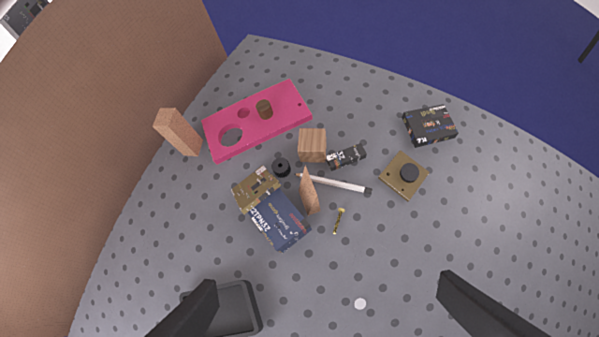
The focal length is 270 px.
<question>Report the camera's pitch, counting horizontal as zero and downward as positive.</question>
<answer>66°</answer>
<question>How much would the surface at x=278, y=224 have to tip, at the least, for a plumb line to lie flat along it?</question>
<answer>90°</answer>
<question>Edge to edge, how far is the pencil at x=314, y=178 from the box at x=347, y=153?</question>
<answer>1.7 centimetres</answer>
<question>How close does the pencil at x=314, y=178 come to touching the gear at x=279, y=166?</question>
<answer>0.9 centimetres</answer>
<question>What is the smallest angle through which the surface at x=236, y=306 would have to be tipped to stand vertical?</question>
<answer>90°</answer>
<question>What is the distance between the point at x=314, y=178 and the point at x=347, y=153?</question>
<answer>7.3 centimetres</answer>
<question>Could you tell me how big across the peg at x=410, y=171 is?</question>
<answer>3.4 centimetres</answer>
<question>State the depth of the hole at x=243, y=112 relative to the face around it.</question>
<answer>1.3 centimetres</answer>
